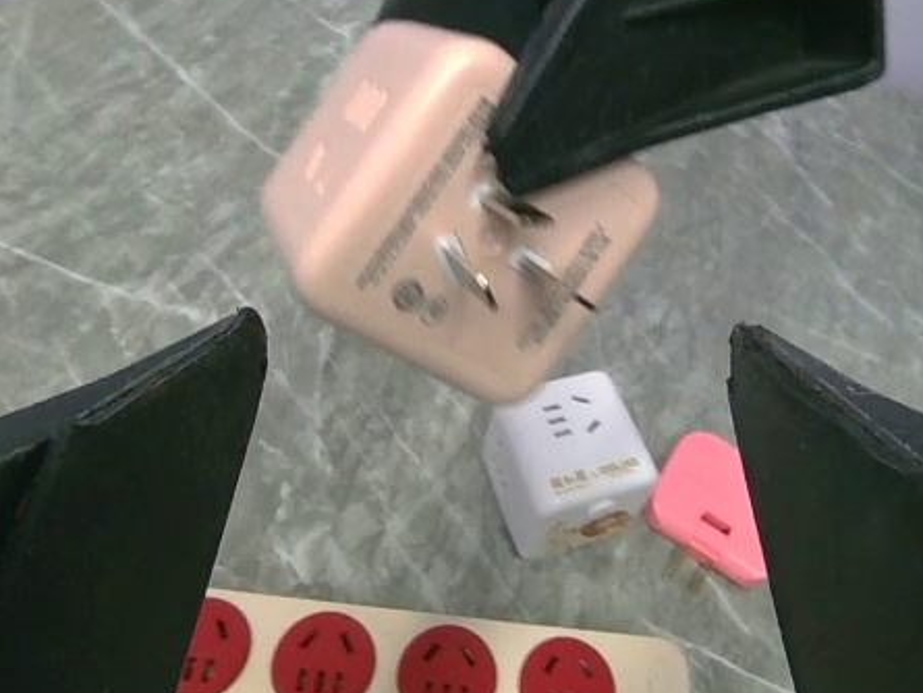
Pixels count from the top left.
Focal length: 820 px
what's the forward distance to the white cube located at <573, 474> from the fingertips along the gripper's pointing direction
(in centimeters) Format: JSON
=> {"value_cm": 5.6}
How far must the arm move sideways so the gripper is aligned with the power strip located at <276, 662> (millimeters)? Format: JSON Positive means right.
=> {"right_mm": -82}
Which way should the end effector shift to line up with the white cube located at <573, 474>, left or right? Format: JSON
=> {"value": "right"}
